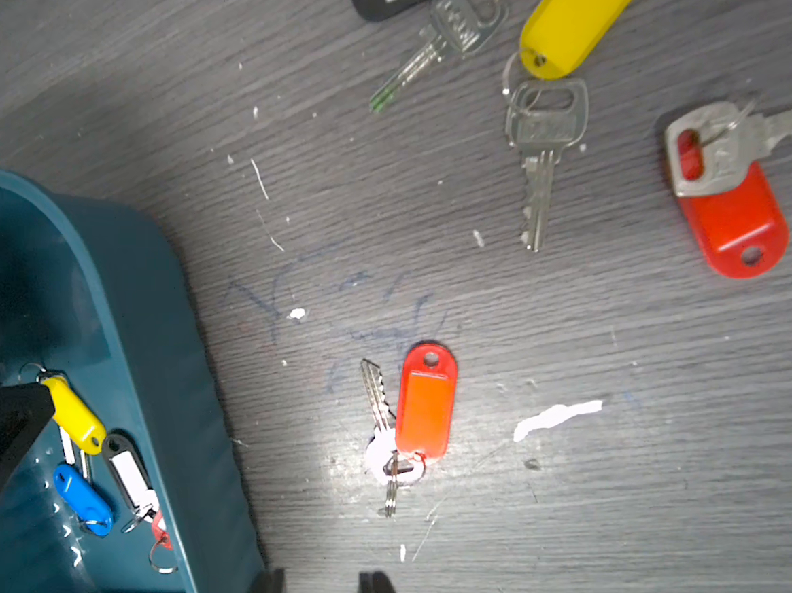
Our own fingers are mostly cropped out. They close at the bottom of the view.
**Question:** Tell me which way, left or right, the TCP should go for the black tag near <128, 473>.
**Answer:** Left.

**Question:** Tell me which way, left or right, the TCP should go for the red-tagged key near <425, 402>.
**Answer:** Right.

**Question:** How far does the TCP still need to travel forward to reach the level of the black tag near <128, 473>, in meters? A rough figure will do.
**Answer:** 0.13 m.

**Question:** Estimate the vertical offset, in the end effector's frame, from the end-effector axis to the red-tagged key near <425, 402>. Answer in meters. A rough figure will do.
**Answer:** Down 0.02 m.

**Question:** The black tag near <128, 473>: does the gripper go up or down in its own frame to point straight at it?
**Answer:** Down.

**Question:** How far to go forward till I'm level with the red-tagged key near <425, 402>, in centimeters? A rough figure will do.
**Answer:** 10 cm.

